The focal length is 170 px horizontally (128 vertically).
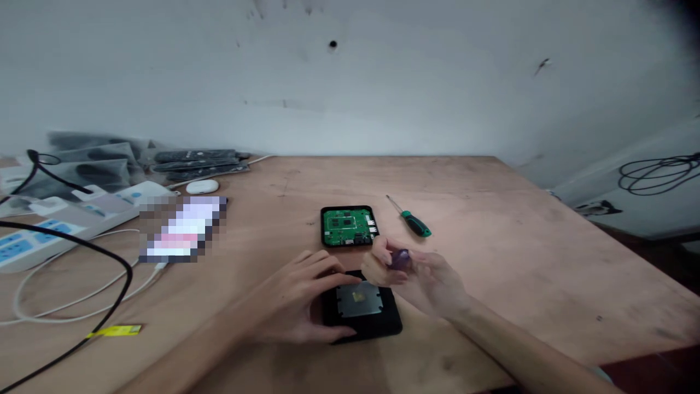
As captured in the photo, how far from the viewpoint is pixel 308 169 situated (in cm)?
48.1

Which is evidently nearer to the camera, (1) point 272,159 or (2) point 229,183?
(2) point 229,183

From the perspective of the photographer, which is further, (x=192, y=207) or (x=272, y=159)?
(x=272, y=159)

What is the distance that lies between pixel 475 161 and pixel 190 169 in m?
0.849

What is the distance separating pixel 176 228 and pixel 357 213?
34.4cm

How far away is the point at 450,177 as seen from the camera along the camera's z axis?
512mm

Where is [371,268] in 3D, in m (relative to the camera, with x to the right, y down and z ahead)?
(0.027, 0.114, 0.213)

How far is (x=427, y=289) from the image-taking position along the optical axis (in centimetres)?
20.4

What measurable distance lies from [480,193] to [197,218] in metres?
0.681

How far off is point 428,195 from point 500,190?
0.765ft

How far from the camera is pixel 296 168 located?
482mm

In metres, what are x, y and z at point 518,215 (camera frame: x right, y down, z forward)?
(0.414, 0.055, 0.421)

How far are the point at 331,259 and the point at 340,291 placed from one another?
6.6 centimetres

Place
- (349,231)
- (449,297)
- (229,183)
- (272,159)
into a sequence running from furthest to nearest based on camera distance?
(272,159), (229,183), (349,231), (449,297)

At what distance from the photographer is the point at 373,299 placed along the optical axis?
0.836 feet

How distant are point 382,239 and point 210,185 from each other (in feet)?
1.334

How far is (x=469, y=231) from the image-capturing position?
0.367 m

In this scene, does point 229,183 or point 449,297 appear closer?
point 449,297

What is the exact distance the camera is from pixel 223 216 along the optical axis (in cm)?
38.3

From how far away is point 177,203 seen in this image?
12.53 inches

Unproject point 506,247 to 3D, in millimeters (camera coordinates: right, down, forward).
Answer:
(319, 131, 347)

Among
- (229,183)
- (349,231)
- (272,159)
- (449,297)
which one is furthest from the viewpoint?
(272,159)

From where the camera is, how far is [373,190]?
437mm
